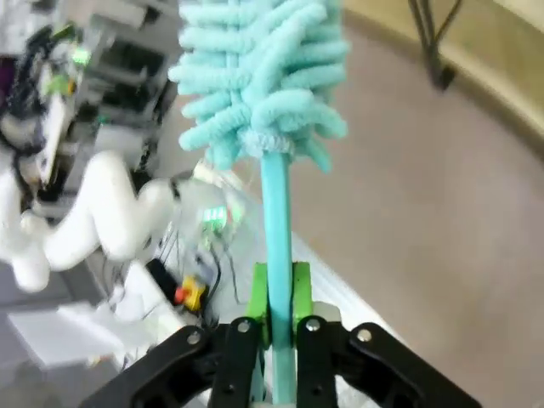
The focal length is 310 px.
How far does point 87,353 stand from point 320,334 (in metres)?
0.834

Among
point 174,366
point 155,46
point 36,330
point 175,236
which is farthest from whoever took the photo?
point 155,46

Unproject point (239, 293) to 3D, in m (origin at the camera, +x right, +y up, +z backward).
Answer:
(-0.099, -0.251, -0.903)

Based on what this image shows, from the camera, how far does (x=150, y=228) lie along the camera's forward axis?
70.5cm

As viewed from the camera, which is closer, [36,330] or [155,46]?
[36,330]

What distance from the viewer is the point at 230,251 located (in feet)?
3.011

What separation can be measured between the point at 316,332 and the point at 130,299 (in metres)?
1.122

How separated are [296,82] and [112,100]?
2.338 m

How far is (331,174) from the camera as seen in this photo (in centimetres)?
58.9

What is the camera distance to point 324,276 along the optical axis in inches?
29.11

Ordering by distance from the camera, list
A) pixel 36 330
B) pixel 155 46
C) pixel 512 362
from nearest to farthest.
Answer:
pixel 512 362, pixel 36 330, pixel 155 46

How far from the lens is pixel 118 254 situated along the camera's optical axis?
2.084ft

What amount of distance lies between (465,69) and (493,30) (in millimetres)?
78

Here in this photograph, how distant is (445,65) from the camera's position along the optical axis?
17.65 inches

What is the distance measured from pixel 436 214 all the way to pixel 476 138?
0.505ft

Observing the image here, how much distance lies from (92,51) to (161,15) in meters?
1.135

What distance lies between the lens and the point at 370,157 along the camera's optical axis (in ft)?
1.789

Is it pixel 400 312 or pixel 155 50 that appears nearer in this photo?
pixel 400 312

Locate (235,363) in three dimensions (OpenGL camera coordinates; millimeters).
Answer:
(-11, -47, -86)

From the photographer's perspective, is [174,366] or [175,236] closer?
[174,366]

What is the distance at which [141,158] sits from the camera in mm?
2346

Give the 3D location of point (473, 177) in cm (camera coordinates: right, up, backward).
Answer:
(34.3, 5.8, -44.2)

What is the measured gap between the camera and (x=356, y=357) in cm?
8.9
